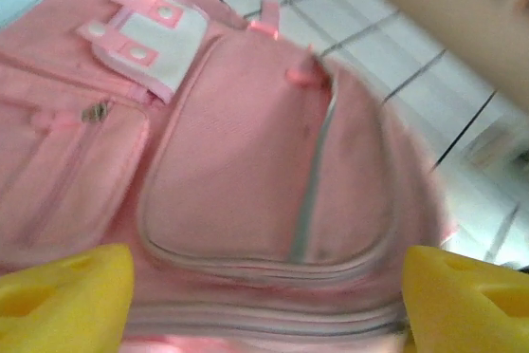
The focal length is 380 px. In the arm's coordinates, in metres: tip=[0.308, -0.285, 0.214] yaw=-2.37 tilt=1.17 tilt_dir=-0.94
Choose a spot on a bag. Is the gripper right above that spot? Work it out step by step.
Bag: pixel (147, 120)
Going straight down, the gripper lands at: (183, 343)
Gap right in the picture ≈ -0.042 m
Gap up in the picture ≈ 0.127 m
Picture right, in the arm's axes = (cos(yaw), sin(yaw)) = (cos(-2.37), sin(-2.37)) = (-0.717, -0.697)
Picture up, in the arm's axes = (-sin(yaw), cos(yaw)) = (0.697, -0.717)
Move = gap right · picture right + gap up · picture up = -0.042 · (-0.717, -0.697) + 0.127 · (0.697, -0.717) = (0.119, -0.062) m
Goal = tip + move = (0.308, -0.285) + (0.119, -0.062) = (0.427, -0.347) m
Distance to move = √(0.119² + (-0.062)²) = 0.134 m
Lined up (within 0.02 m)? 0.134 ≥ 0.02, so no
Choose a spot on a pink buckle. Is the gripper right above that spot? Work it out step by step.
Pink buckle: pixel (139, 1)
Going straight down, the gripper lands at: (183, 343)
Gap right in the picture ≈ -0.073 m
Gap up in the picture ≈ 0.249 m
Picture right, in the arm's axes = (cos(yaw), sin(yaw)) = (cos(-2.37), sin(-2.37)) = (-0.717, -0.697)
Picture up, in the arm's axes = (-sin(yaw), cos(yaw)) = (0.697, -0.717)
Move = gap right · picture right + gap up · picture up = -0.073 · (-0.717, -0.697) + 0.249 · (0.697, -0.717) = (0.226, -0.128) m
Goal = tip + move = (0.308, -0.285) + (0.226, -0.128) = (0.534, -0.413) m
Distance to move = √(0.226² + (-0.128)²) = 0.260 m
Lined up (within 0.02 m)? 0.260 ≥ 0.02, so no
